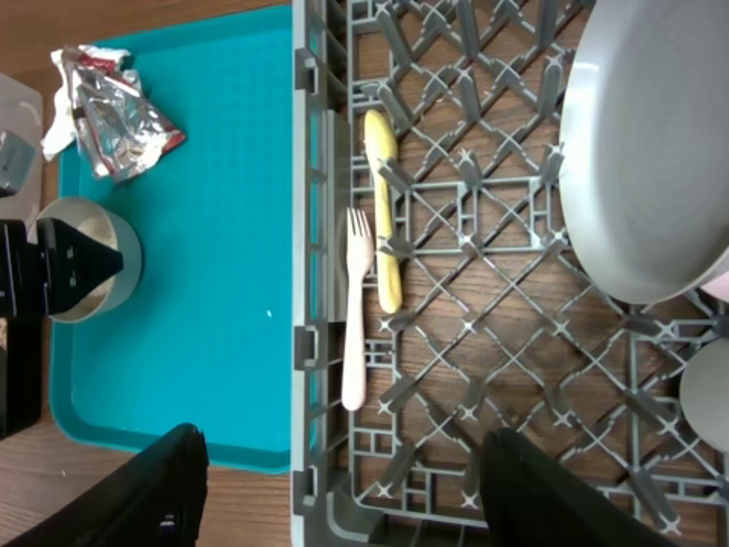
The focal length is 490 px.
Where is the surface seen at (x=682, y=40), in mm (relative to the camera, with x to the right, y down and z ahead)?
(162, -119, 256)

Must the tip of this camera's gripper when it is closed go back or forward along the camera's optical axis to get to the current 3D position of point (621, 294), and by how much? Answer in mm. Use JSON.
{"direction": "forward", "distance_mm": 179}

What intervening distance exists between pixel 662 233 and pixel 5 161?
0.416m

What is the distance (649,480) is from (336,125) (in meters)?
0.331

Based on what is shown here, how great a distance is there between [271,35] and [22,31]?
13.11 inches

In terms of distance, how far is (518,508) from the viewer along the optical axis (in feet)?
0.256

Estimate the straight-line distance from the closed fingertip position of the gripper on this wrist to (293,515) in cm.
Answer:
26.4

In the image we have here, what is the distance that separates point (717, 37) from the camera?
23.2 centimetres

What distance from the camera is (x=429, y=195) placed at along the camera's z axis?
0.396m

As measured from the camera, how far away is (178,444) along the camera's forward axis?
0.081 meters

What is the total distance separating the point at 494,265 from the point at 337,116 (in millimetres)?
165

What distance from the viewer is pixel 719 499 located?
1.079 ft

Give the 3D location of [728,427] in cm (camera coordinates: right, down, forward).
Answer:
(19.5, 8.3, 27.1)

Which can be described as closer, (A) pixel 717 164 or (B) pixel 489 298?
(A) pixel 717 164

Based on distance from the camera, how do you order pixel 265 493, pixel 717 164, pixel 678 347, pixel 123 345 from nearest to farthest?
pixel 717 164, pixel 678 347, pixel 265 493, pixel 123 345

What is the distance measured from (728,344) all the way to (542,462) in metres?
0.294

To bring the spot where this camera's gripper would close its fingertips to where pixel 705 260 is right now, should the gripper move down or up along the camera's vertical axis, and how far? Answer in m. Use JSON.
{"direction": "up", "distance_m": 0.040}

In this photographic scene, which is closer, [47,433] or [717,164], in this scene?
[717,164]

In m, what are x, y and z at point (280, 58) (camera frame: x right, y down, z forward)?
(-0.078, -0.198, 0.448)

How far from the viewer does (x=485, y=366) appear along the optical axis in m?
0.381

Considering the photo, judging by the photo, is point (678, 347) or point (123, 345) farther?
point (123, 345)

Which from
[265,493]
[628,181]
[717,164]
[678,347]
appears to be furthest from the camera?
[265,493]

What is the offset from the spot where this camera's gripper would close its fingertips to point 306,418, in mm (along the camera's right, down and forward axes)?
(-34, 61, 229)

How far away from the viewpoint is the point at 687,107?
256mm

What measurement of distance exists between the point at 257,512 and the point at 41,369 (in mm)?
289

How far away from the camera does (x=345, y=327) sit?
387 mm

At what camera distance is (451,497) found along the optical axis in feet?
1.258
